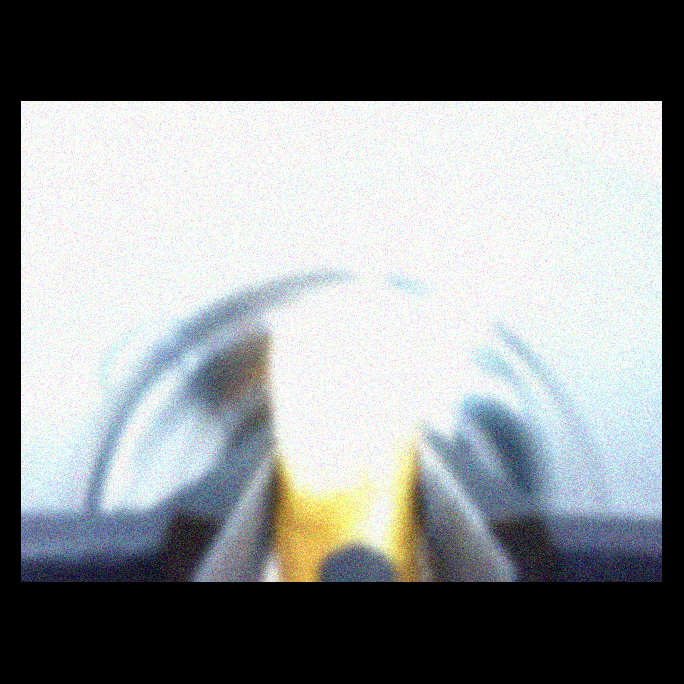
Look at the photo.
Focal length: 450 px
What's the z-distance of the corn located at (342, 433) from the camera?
103 mm

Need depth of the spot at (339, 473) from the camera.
103 mm

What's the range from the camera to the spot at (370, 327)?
108 mm

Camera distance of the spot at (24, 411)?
365 mm

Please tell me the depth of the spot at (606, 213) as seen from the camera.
443 mm

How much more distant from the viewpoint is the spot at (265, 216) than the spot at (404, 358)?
356 mm

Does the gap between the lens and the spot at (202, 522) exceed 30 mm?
yes

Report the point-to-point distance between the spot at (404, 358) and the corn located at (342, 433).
23 mm

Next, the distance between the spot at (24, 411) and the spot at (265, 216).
274 mm

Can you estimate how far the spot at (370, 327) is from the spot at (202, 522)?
55 mm

